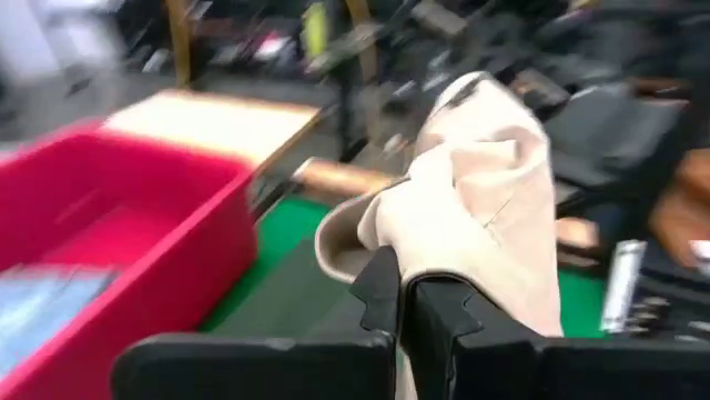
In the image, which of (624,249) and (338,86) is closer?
(624,249)

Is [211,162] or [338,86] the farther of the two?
[338,86]

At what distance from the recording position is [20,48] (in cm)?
344.9

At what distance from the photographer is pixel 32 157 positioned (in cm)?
67.1

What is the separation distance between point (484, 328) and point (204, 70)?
266.1 cm

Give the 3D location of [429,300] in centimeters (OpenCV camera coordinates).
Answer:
(1.4, 1.9, 7.2)

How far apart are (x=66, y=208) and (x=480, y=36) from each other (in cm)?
85.2

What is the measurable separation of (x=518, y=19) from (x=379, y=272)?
13.66 inches

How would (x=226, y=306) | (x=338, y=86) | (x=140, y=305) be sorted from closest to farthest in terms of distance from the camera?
(x=140, y=305) → (x=226, y=306) → (x=338, y=86)

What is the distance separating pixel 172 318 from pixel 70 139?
47.5 cm

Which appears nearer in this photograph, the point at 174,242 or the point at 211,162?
the point at 174,242

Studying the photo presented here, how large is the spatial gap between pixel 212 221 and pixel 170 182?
0.24 meters

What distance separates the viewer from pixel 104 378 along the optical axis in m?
0.44

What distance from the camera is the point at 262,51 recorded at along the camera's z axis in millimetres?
2337

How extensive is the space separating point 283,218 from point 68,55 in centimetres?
420.9

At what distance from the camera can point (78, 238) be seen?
0.77 m

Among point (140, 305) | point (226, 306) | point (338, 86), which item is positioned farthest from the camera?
point (338, 86)

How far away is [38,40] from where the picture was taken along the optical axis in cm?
353.1

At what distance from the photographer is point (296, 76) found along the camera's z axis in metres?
2.13

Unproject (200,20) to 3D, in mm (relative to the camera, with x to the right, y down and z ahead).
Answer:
(-1039, -1202, 2340)

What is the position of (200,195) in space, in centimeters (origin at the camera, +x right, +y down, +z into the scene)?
(-31.6, -1.7, 71.7)

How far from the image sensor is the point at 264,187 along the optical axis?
3.181 feet

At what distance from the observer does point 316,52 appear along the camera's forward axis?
2.29 m
